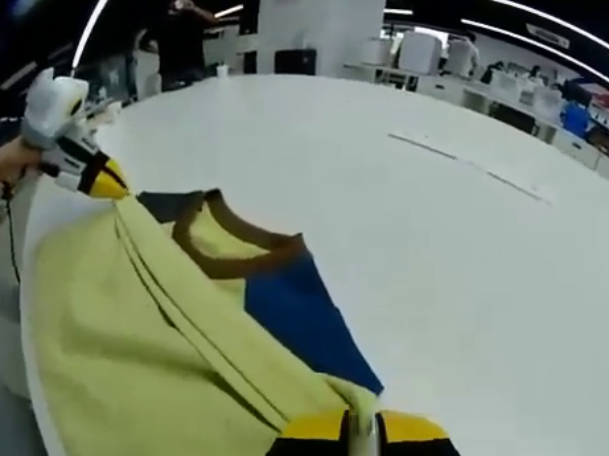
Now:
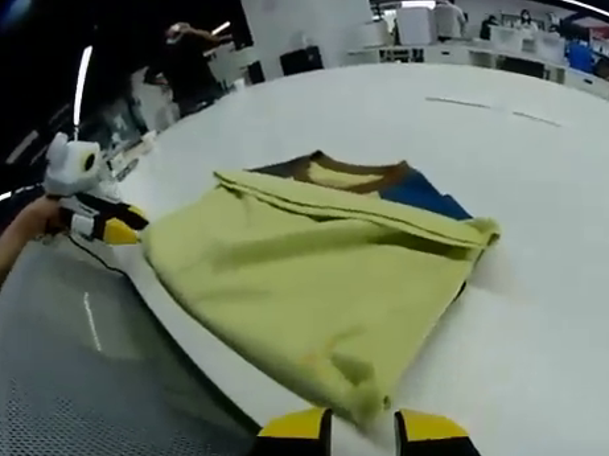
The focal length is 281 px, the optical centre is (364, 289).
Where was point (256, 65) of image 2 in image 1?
[253, 54]
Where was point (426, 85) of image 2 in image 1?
[402, 119]
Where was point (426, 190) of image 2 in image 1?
[310, 292]
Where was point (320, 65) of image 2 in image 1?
[311, 70]
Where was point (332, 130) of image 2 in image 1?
[258, 155]
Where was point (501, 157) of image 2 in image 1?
[448, 244]
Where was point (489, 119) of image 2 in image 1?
[454, 178]
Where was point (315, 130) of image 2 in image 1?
[242, 151]
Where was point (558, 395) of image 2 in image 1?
out of view
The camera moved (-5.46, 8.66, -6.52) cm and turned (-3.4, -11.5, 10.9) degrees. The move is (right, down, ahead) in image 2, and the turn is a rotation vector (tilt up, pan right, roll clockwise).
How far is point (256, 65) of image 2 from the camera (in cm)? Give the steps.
Match in image 1: (253, 54)
Lens distortion: too large to triangulate
Depth by eye ≈ 250.1 cm
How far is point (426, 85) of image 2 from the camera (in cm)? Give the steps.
Match in image 1: (402, 119)
Lens distortion: too large to triangulate
Depth by eye ≈ 54.2 cm
